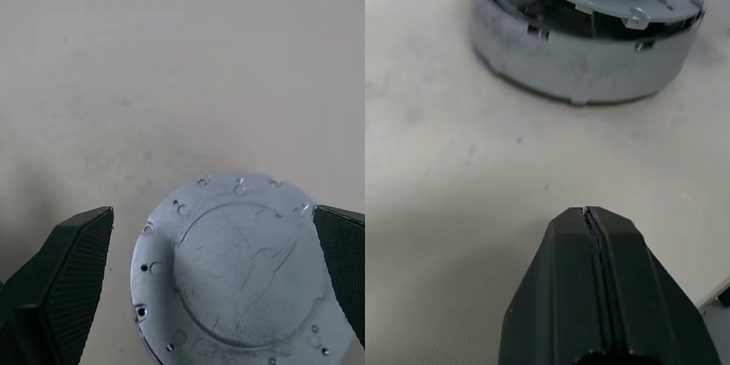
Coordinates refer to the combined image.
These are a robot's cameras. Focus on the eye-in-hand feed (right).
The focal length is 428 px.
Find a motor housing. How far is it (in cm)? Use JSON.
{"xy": [580, 44], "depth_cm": 13.5}
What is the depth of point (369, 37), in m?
0.16
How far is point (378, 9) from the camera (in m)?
0.17
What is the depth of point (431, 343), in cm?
9.1
